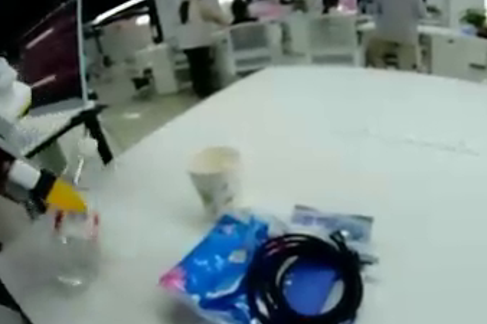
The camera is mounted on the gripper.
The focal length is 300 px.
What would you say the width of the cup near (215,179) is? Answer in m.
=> roughly 0.058 m
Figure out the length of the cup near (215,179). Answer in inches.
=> roughly 3.7 in
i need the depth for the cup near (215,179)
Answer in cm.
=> roughly 35.7 cm
